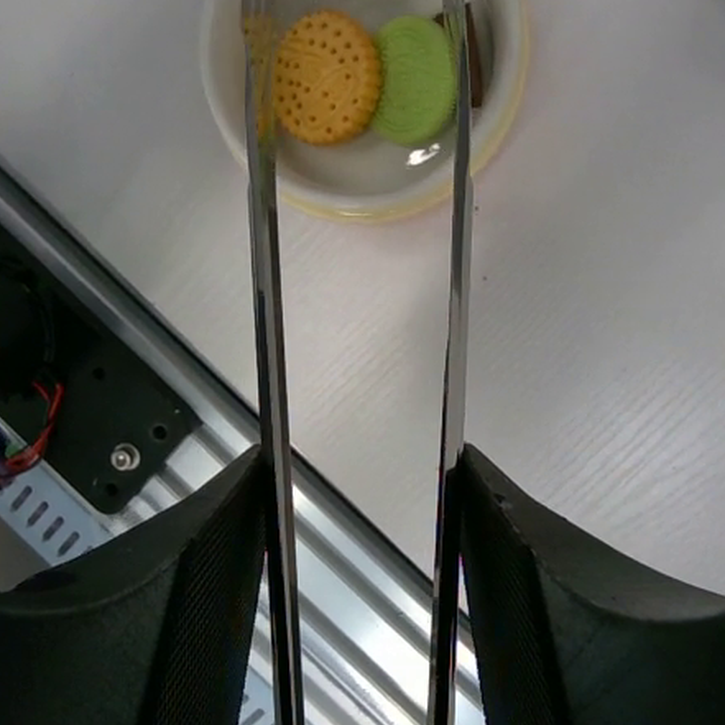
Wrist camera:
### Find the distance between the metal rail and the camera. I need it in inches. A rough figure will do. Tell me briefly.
12 inches or so.

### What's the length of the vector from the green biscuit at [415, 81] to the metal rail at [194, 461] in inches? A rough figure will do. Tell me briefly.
About 8 inches, straight-line.

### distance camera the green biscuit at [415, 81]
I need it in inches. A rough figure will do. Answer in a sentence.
The green biscuit at [415, 81] sits about 9 inches away.

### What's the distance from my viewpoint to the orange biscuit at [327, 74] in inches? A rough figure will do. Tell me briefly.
Maybe 9 inches.

